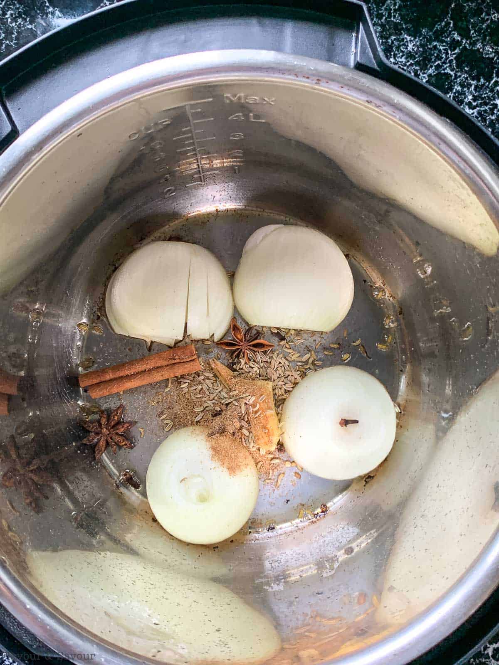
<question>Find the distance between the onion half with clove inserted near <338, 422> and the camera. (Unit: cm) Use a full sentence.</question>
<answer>Relative to the camera, the onion half with clove inserted near <338, 422> sits at a depth of 35 centimetres.</answer>
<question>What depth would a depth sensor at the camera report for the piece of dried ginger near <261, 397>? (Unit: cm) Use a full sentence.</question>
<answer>Looking through the camera, the piece of dried ginger near <261, 397> is about 37 centimetres away.</answer>
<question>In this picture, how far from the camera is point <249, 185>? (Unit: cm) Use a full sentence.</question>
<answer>From the look of it, point <249, 185> is 38 centimetres from the camera.</answer>
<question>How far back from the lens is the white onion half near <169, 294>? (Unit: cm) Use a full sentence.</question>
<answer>The depth at the white onion half near <169, 294> is 35 centimetres.</answer>
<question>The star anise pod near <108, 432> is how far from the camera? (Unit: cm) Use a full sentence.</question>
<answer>The star anise pod near <108, 432> is at a depth of 38 centimetres.</answer>
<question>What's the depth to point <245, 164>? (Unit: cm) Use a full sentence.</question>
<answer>The picture puts point <245, 164> at a depth of 36 centimetres.</answer>
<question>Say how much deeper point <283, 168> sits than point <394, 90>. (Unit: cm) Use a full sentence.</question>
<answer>Point <283, 168> is more remote from the camera than point <394, 90> by 8 centimetres.</answer>
